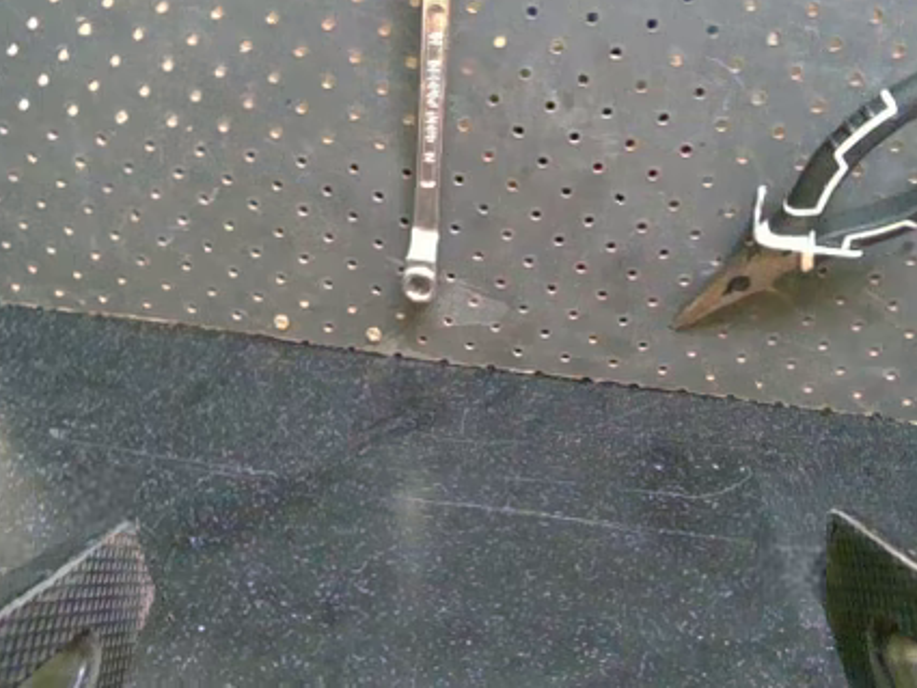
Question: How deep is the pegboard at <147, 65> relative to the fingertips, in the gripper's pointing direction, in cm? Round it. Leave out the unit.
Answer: 26

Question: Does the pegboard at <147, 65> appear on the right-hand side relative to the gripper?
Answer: nope

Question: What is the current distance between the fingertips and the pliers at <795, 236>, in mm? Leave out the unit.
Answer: 256

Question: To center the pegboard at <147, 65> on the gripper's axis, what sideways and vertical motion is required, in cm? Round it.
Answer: 17 left / 3 up

